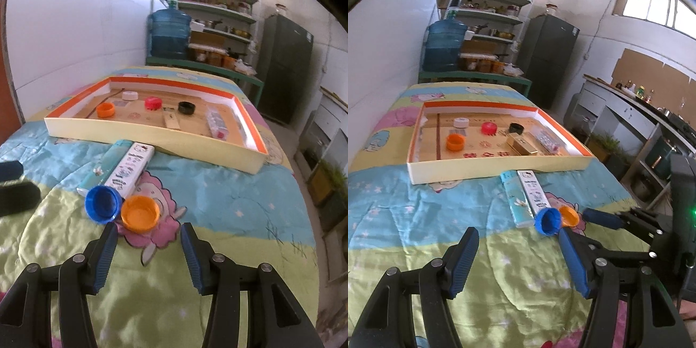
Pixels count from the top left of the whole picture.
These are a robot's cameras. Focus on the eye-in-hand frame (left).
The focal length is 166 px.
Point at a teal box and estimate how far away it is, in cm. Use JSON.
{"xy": [107, 163], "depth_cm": 16.3}
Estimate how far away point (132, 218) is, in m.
0.130
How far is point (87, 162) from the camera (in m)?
0.178
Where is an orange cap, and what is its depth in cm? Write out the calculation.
Pixel: (140, 213)
Edges: (121, 208), (159, 220)
Size in the image = sqrt((159 - 121)^2 + (220 - 208)^2) = 40 px
Real size: about 3.1 cm
Depth = focal length * real size / size in the image = 166 * 3.1 / 40 = 12.9 cm
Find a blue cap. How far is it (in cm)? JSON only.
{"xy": [102, 204], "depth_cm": 13.2}
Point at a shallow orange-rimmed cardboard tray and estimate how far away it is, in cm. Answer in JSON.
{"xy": [153, 133], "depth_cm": 17.4}
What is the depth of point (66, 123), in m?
0.189
